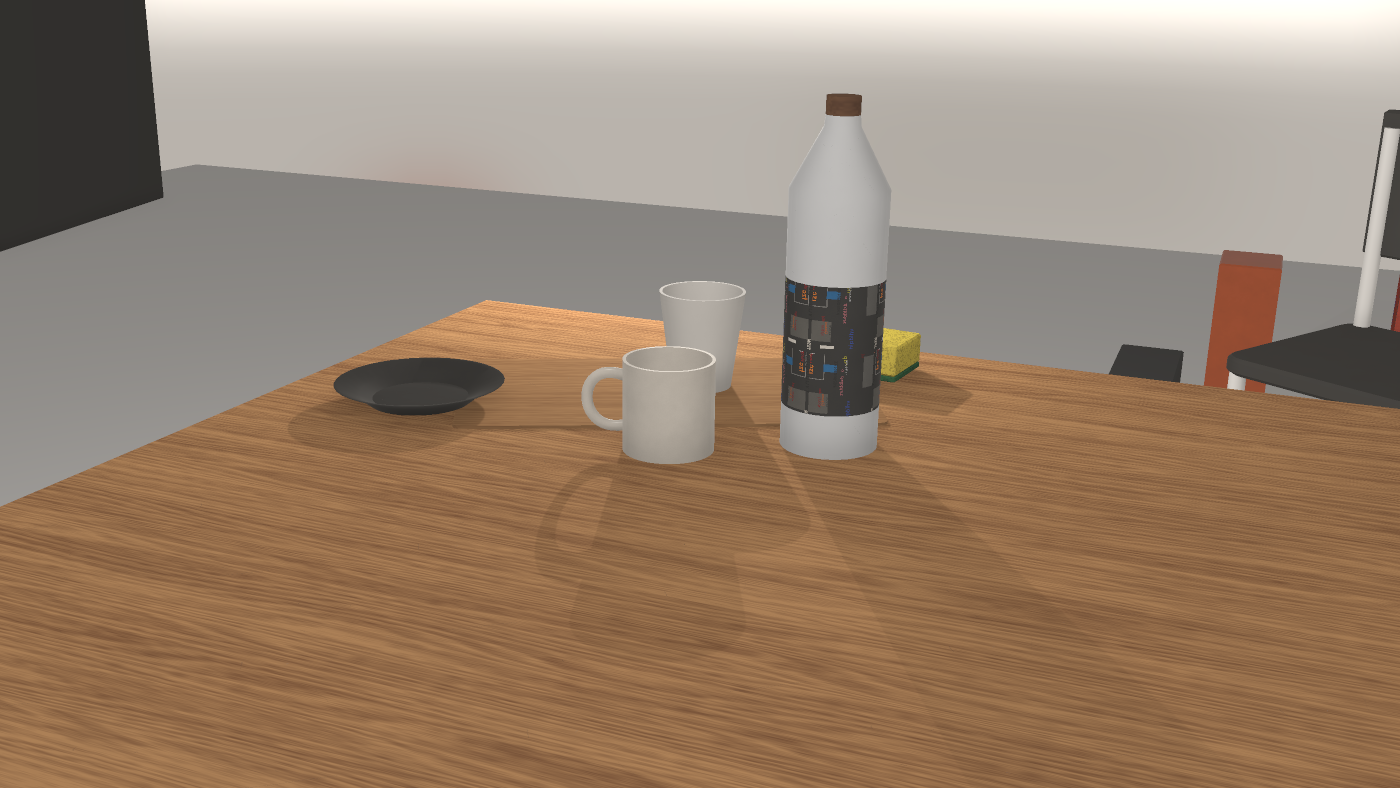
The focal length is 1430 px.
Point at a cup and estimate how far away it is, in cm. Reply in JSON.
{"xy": [705, 321], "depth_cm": 139.7}
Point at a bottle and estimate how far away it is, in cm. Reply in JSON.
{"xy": [835, 291], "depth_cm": 121.6}
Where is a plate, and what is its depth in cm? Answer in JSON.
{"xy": [419, 385], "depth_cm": 142.6}
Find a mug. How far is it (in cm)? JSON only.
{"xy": [661, 404], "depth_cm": 122.8}
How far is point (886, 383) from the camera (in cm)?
148.4
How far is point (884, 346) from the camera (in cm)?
147.2
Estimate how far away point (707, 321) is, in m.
1.397
